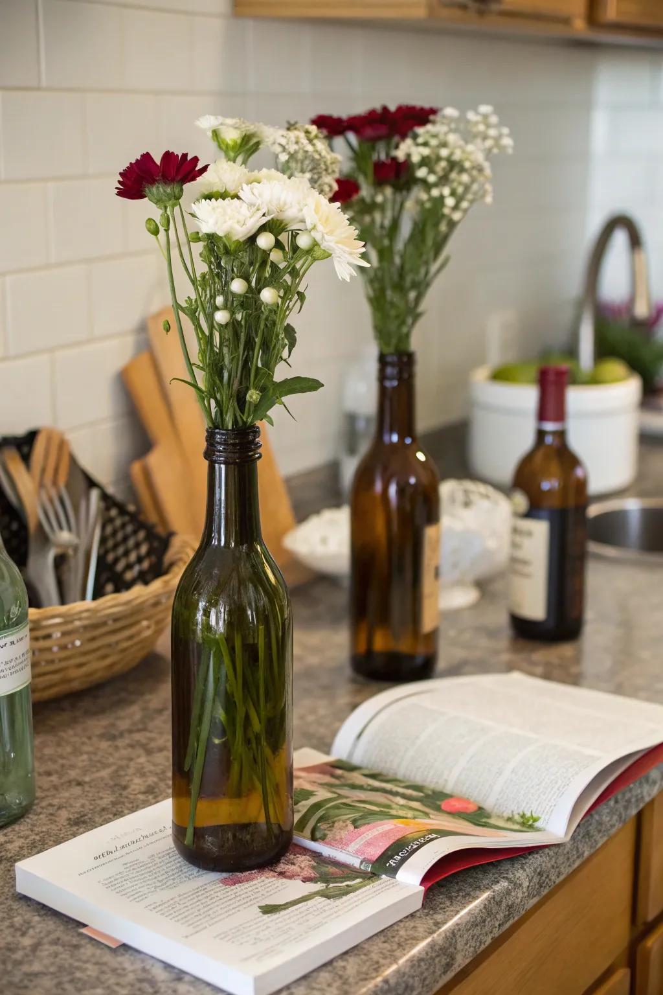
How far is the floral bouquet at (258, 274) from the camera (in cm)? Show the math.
Opposite edges: (202, 120), (303, 395)
True size parallel to the image plane ~ 18.0 cm
Size in the image = sqrt((303 - 202)**2 + (395 - 120)**2) = 293 px
Focal length ~ 1220 px
Distance = focal length * true size / size in the image = 1220 * 18.0 / 293 = 74.9 cm
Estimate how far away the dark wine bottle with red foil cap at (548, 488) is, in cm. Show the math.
Opposite edges: (548, 365), (548, 641)
True size parallel to the image plane ~ 31.1 cm
Size in the image = 641 - 365 = 276 px
Distance = focal length * true size / size in the image = 1220 * 31.1 / 276 = 137.5 cm
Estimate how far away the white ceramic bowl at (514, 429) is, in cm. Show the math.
Opposite edges: (468, 431), (638, 431)
True size parallel to the image plane ~ 27.4 cm
Size in the image = 638 - 468 = 170 px
Distance = focal length * true size / size in the image = 1220 * 27.4 / 170 = 196.6 cm
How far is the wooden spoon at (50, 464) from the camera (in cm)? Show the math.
Opposite edges: (52, 429), (42, 491)
True size parallel to the image plane ~ 6.8 cm
Size in the image = sqrt((52 - 42)**2 + (491 - 429)**2) = 63 px
Distance = focal length * true size / size in the image = 1220 * 6.8 / 63 = 131.7 cm
